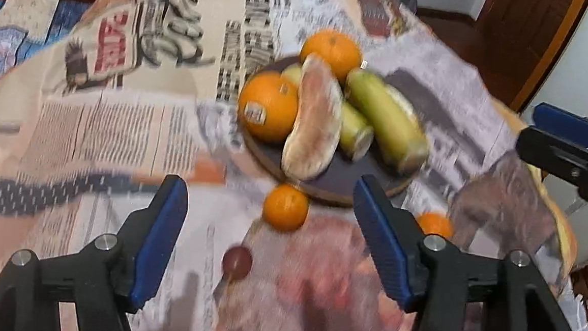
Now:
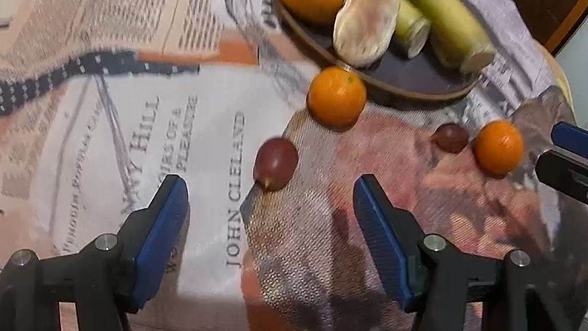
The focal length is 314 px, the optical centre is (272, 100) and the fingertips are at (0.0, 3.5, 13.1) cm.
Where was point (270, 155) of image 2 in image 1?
[231, 258]
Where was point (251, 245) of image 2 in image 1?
[220, 318]
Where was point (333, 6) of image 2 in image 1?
[285, 130]
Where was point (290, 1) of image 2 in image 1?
[250, 126]
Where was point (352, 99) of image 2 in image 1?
[295, 212]
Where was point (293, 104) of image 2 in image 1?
[252, 214]
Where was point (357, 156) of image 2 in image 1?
[301, 252]
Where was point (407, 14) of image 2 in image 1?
[352, 124]
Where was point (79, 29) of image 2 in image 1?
[82, 146]
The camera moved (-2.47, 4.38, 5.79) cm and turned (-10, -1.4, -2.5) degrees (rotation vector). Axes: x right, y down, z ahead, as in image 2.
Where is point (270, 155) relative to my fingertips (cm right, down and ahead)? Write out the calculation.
Same point in image 1: (231, 258)
Lens distortion: too large to triangulate
Depth ≈ 14.4 cm
Right of the camera = (x - centre x) · depth / focal length = (270 - 272) · 14.4 / 314 = -0.1 cm
Down from the camera = (y - centre y) · depth / focal length = (155 - 100) · 14.4 / 314 = 2.5 cm
Offset = (right, down, depth) - fingertips = (-0.1, 2.5, 14.4) - (0.0, 3.5, 13.1) = (-0.1, -1.0, 1.3) cm
Between the fingers? no
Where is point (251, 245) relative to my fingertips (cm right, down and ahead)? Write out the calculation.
Same point in image 1: (220, 318)
Lens distortion: too large to triangulate
Depth ≈ 12.8 cm
Right of the camera ≈ -0.9 cm
Down from the camera ≈ 6.4 cm
Offset = (right, down, depth) - fingertips = (-0.9, 6.4, 12.8) - (0.0, 3.5, 13.1) = (-0.9, 2.9, -0.3) cm
Between the fingers? no
